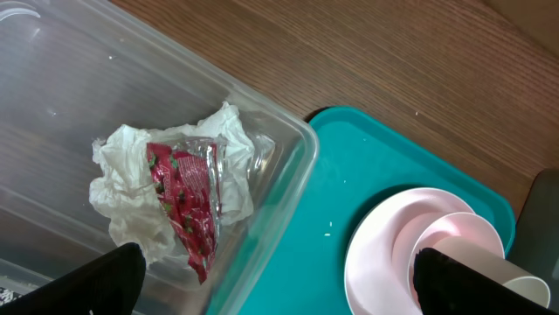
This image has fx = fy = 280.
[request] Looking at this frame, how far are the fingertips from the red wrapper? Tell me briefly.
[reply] 16.4 centimeters, roughly.
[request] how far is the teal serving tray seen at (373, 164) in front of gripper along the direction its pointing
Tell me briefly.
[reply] The teal serving tray: 22.2 centimeters.
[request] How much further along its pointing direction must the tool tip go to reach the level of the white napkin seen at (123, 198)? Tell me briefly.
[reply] Something like 13.5 centimeters.
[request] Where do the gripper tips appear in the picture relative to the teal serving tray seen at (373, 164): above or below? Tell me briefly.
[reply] In the picture, the gripper tips are below the teal serving tray seen at (373, 164).
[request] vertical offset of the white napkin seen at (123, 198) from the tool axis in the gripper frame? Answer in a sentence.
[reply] For the arm to point straight at the white napkin seen at (123, 198), its up/down shift in gripper coordinates is 6.7 centimeters down.
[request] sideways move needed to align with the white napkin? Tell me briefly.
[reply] Roughly 13.7 centimeters to the left.
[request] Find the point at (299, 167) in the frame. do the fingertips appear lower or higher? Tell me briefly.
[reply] In the frame, the fingertips appear lower than the point at (299, 167).
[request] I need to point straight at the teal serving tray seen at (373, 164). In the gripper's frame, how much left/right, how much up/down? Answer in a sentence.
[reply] Shift 10.8 centimeters to the right and 7.9 centimeters down.
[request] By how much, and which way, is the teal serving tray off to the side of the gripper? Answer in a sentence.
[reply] It comes to 10.8 centimeters to the right.
